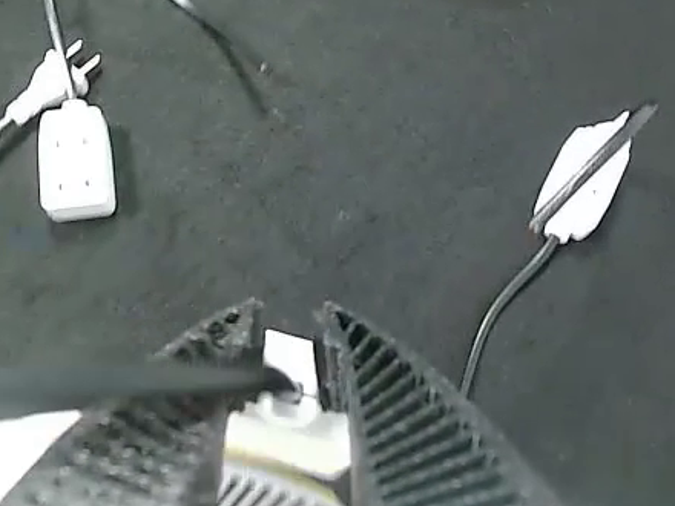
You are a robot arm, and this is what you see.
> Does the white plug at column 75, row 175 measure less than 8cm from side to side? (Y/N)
Y.
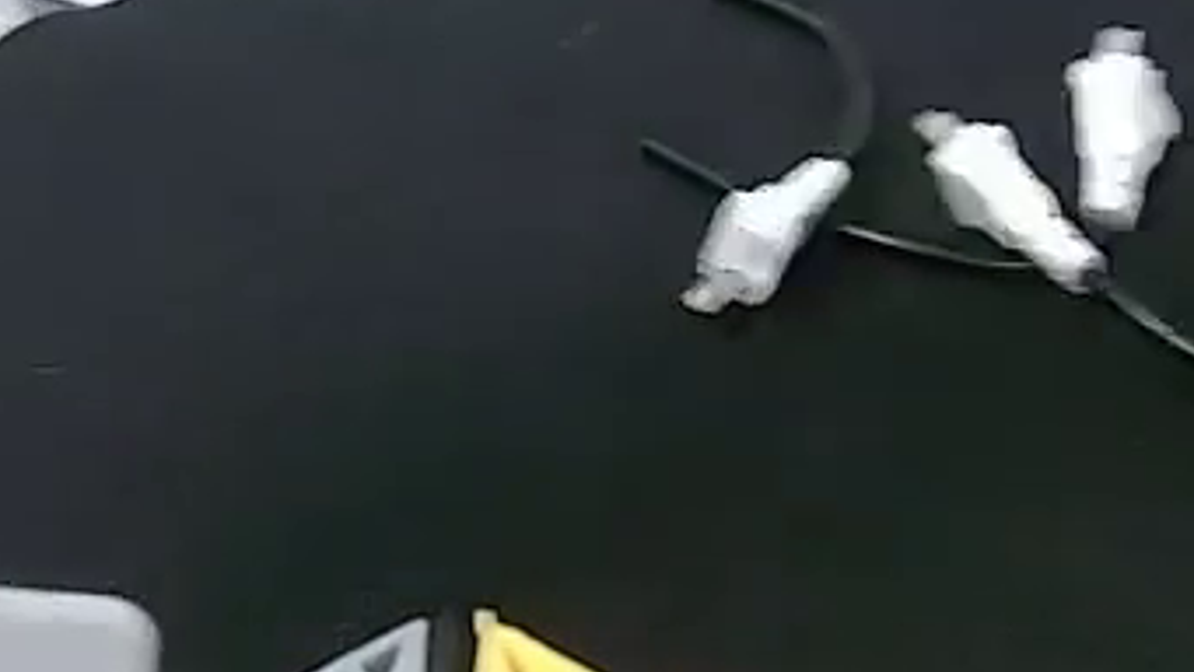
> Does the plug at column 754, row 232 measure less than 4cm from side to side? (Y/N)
Y.
